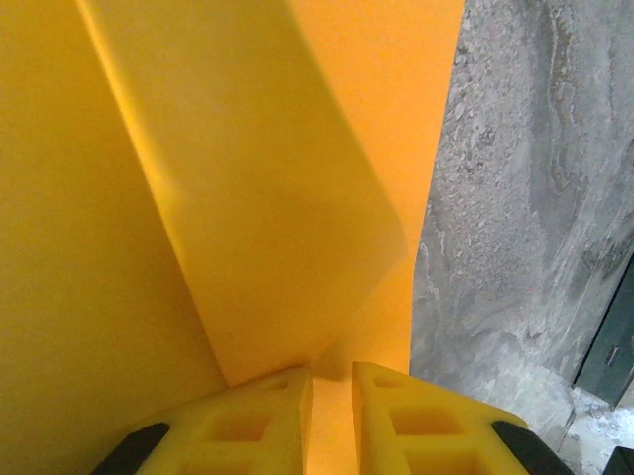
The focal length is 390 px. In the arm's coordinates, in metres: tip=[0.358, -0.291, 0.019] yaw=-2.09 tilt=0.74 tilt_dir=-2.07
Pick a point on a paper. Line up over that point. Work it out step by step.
Paper: at (277, 198)
Spot straight below the gripper: (327, 384)
Offset right in the image ≈ -0.010 m
Offset up in the image ≈ 0.048 m
Image right, in the arm's axes = (cos(yaw), sin(yaw)) = (cos(-2.09), sin(-2.09)) = (-0.496, -0.868)
Image up, in the arm's axes = (-sin(yaw), cos(yaw)) = (0.868, -0.496)
Move = offset right × image right + offset up × image up = -0.010 × (-0.496, -0.868) + 0.048 × (0.868, -0.496) = (0.047, -0.015) m
Goal = tip + move = (0.358, -0.291) + (0.047, -0.015) = (0.405, -0.306) m
Length of the move = √(0.047² + (-0.015)²) = 0.049 m
Lined up before moving (within 0.02 m)? 0.049 ≥ 0.02, so no
